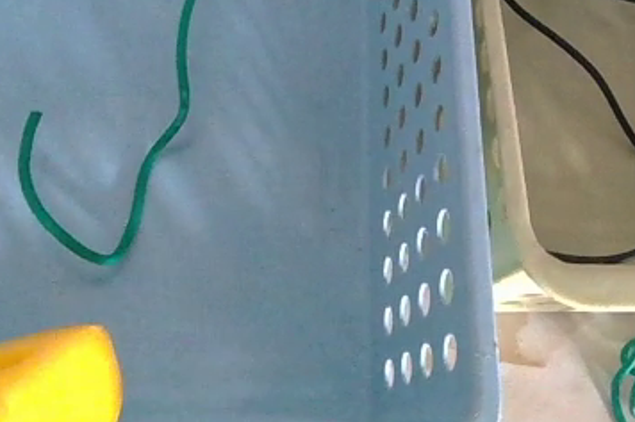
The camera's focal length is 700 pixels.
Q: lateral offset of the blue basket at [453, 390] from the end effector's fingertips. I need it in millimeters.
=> The lateral offset of the blue basket at [453, 390] from the gripper fingertips is 5 millimetres to the right.
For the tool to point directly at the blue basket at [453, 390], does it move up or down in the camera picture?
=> Per the wrist feed, pointing the jaws at the blue basket at [453, 390] needs a move down.
